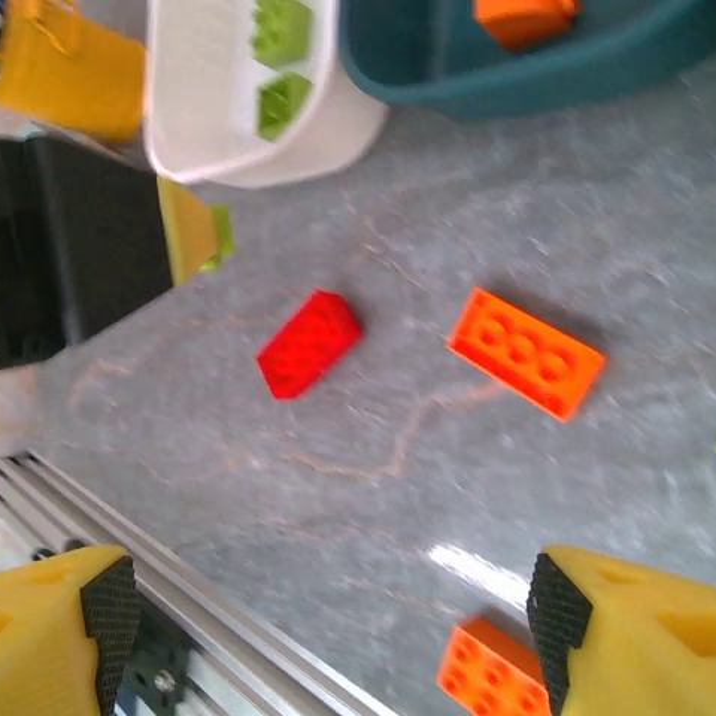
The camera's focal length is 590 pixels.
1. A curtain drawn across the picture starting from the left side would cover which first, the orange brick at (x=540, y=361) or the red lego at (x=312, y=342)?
the red lego
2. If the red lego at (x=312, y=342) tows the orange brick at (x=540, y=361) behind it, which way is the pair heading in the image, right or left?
left
